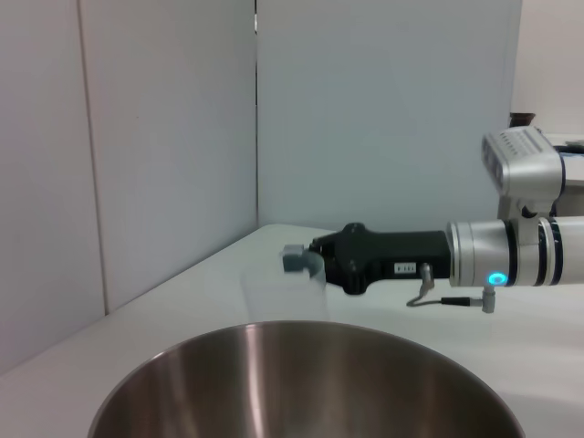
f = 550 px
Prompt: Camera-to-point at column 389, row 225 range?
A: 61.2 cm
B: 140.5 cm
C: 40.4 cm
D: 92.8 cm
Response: D

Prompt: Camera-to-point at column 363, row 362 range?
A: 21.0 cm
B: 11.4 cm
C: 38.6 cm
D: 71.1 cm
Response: C

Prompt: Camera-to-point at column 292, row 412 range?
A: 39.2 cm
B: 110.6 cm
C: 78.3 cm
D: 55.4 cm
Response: A

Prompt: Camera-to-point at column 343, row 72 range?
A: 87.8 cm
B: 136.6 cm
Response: A

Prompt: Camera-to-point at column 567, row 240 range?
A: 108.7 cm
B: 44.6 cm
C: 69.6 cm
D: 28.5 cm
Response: B

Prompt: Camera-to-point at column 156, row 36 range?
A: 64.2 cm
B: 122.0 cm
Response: A

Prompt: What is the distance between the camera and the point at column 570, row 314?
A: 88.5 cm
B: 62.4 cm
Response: B

